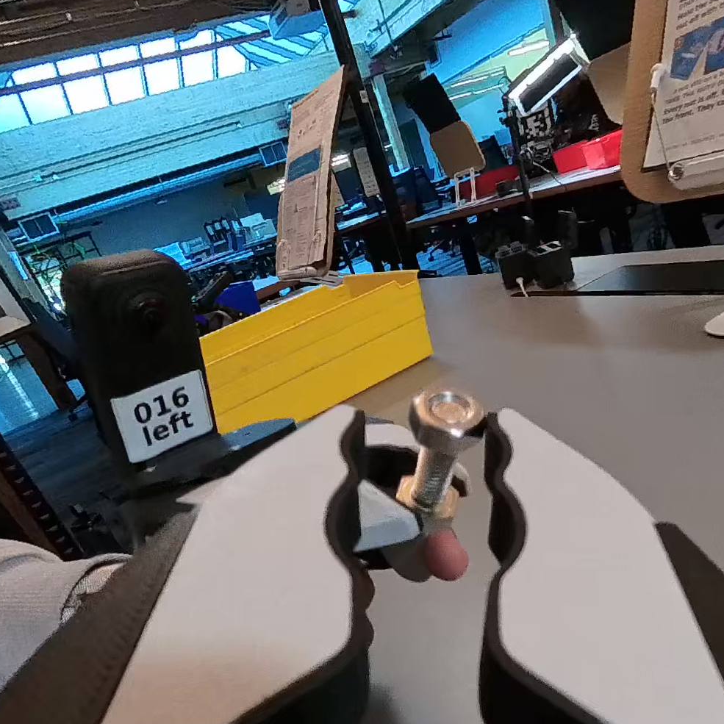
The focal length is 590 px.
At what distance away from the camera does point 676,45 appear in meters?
0.467

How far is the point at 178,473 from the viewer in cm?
22.9

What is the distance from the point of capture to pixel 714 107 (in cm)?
43.2

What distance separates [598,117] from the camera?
2649 mm

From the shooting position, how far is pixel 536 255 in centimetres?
85.5

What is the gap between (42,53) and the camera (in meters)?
5.798

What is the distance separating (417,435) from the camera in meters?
0.142

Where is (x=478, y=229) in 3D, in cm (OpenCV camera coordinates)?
(63.9, -64.5, 316.2)

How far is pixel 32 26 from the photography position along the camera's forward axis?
5.705 metres

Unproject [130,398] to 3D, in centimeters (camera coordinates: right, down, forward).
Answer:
(-9.1, 1.9, 25.4)

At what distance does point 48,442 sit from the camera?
4.699 m
